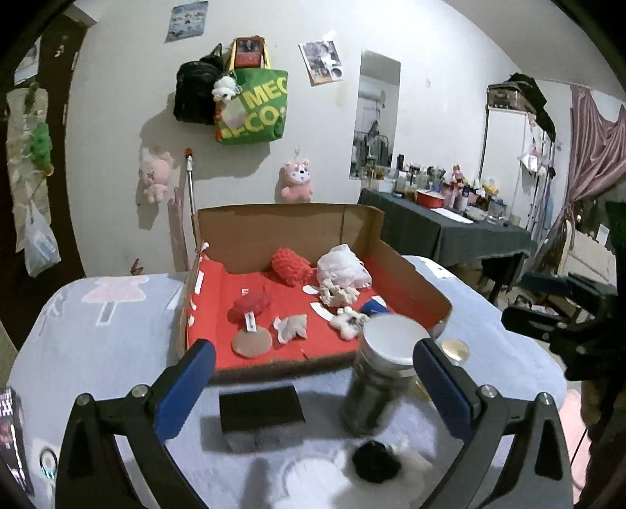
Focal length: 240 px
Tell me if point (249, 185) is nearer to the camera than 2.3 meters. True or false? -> True
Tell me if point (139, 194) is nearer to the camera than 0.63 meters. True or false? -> False
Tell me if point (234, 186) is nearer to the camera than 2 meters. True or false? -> True
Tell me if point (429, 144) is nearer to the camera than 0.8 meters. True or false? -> False
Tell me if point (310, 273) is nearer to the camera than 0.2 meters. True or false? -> False
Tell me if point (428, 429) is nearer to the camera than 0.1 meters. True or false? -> False
